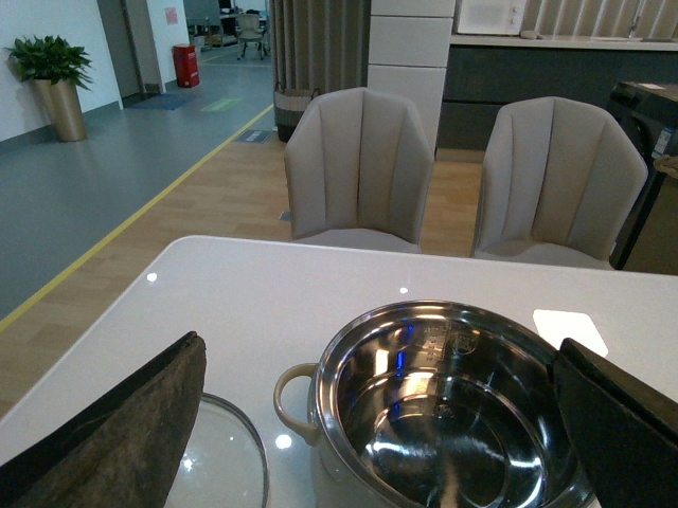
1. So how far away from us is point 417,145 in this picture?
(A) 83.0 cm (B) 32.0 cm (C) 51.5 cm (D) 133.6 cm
D
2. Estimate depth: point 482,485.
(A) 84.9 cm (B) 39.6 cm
B
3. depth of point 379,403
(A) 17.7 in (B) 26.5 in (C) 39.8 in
A
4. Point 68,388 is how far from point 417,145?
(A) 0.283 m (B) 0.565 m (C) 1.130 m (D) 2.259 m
C
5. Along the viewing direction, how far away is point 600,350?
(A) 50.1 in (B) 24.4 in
B
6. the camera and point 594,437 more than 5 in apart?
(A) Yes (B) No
B
